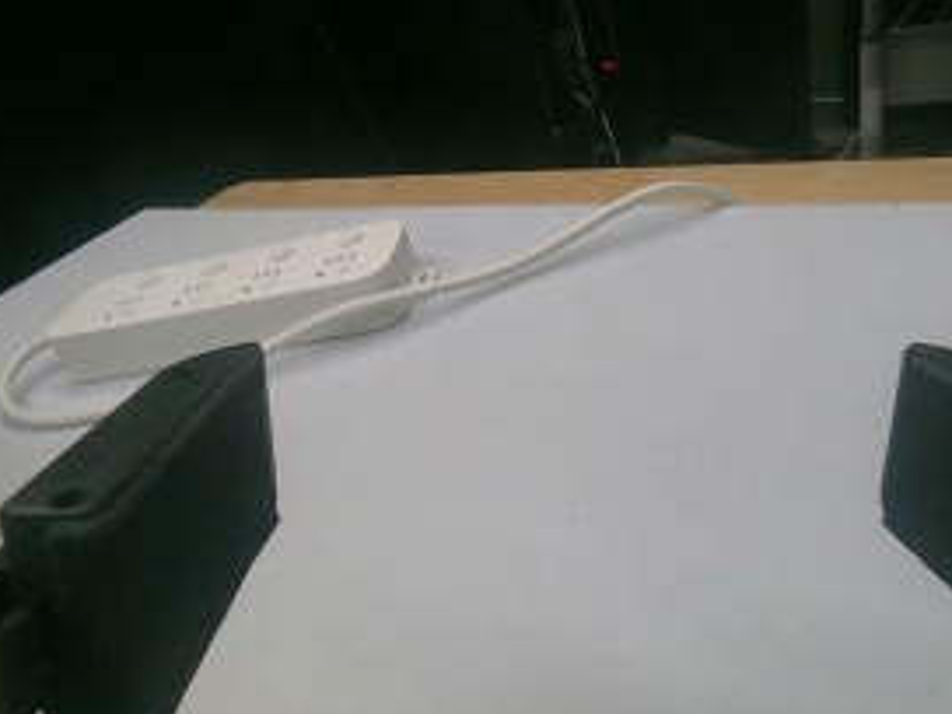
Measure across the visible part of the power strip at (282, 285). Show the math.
True size ≈ 20.3 cm
Edge pixels: (51, 344), (414, 253)
Size in pixels = √((414 − 51)² + (344 − 253)²) = 374 px
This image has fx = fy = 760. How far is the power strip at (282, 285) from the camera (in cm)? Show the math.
Depth = focal length × true size ÷ size in pixels = 760 × 20.3 ÷ 374 = 41.3 cm
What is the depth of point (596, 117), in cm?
203.2
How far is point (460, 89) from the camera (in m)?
1.632
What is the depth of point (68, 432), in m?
0.380
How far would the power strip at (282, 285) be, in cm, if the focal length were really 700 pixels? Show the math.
Depth = focal length × true size ÷ size in pixels = 700 × 20.3 ÷ 374 = 38.0 cm
